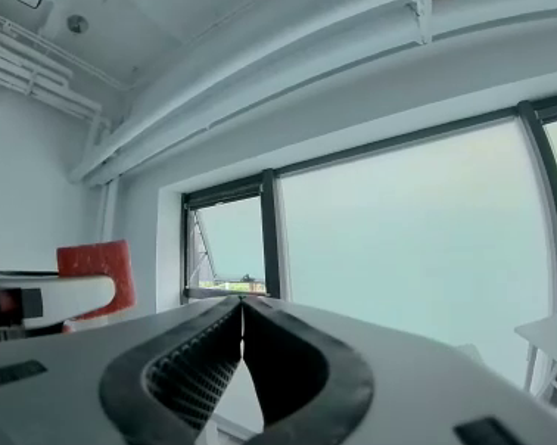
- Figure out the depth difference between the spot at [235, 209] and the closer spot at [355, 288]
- 1.5 ft
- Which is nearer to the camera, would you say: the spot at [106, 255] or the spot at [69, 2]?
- the spot at [106, 255]
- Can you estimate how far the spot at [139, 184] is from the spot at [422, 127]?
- 7.4 ft
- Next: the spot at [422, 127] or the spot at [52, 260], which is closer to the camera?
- the spot at [422, 127]
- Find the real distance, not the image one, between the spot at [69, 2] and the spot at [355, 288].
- 10.4 ft
